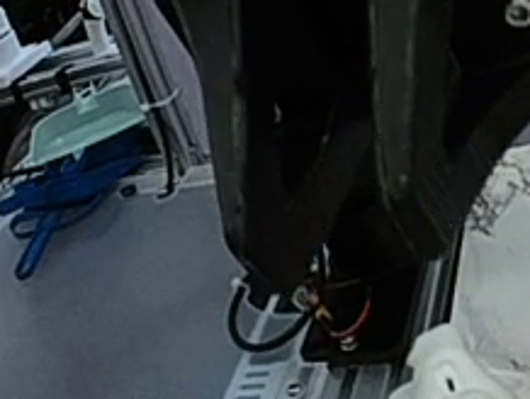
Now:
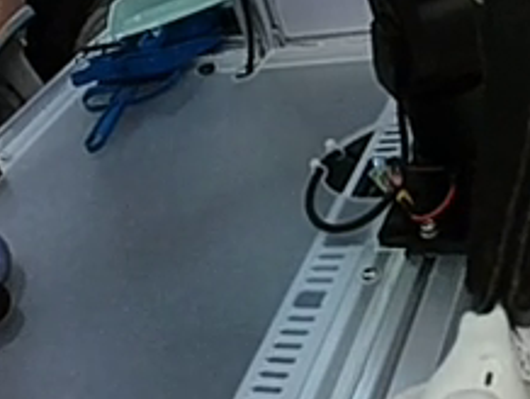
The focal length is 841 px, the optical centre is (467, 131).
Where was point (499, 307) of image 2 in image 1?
moved
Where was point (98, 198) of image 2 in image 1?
[30, 326]
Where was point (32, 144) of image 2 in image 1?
out of view
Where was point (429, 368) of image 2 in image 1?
out of view
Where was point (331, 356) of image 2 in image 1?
out of view
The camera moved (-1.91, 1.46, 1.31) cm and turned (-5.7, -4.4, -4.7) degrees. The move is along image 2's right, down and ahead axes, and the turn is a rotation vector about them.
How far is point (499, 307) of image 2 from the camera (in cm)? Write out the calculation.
In image 1: it moved, so can't triangulate
Estimated depth ≈ 11.0 cm
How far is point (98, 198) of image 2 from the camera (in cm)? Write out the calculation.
In image 1: (30, 326)
Lens distortion: too large to triangulate
Estimated depth ≈ 63.8 cm
